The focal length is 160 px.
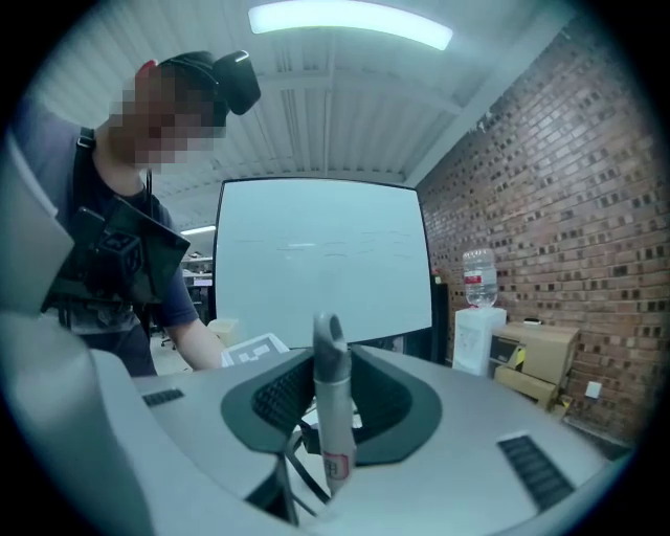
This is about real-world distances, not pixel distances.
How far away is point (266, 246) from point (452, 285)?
184.1 centimetres

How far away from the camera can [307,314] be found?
718 mm

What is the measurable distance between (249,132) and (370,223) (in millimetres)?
1928

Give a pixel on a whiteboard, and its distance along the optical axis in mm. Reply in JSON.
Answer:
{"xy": [318, 261], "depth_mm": 761}

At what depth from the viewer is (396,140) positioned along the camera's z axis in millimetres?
1705

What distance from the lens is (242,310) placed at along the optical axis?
0.670 m

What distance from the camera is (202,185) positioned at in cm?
220.3

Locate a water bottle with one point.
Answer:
(479,277)

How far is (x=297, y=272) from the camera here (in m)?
0.737

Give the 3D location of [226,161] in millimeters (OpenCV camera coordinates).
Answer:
(-1591, -1529, 1820)

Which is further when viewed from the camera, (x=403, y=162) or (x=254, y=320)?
(x=403, y=162)

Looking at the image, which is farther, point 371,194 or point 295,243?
point 371,194

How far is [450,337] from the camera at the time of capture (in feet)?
4.820

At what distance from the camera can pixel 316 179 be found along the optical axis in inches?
32.18

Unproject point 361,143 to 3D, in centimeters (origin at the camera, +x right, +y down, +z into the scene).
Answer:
(37.2, -162.8, 180.2)

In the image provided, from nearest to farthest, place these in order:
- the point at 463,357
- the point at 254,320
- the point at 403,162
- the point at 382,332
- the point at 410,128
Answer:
1. the point at 254,320
2. the point at 382,332
3. the point at 463,357
4. the point at 410,128
5. the point at 403,162

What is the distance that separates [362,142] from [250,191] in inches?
71.70

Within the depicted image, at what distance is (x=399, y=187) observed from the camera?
0.908m

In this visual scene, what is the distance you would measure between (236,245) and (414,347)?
1986 mm
